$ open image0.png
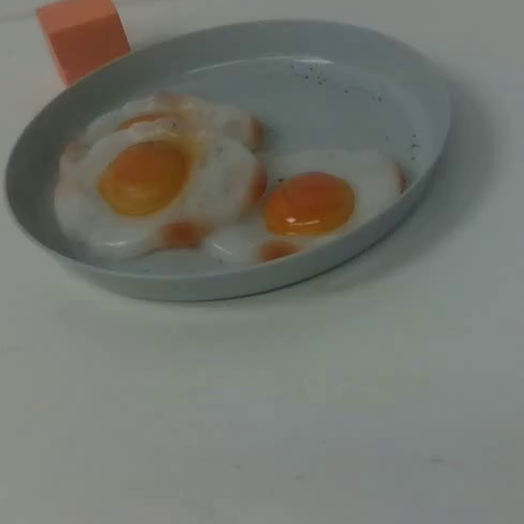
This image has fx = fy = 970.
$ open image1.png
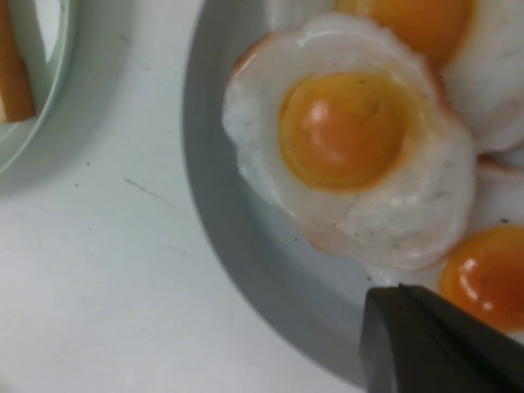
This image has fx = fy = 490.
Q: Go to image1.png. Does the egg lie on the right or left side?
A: right
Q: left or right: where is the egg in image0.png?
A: left
